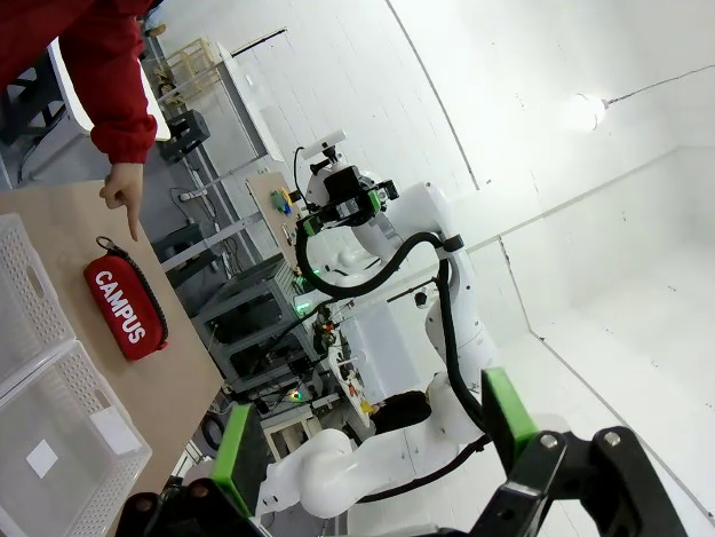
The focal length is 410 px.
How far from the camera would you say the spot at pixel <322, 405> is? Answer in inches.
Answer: 108.8
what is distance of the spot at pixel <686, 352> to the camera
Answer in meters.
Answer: 2.827
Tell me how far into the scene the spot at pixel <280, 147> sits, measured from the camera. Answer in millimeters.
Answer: 4102
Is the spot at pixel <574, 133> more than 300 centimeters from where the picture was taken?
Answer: yes
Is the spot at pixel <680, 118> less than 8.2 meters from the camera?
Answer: yes
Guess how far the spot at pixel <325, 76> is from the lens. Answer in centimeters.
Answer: 387.6
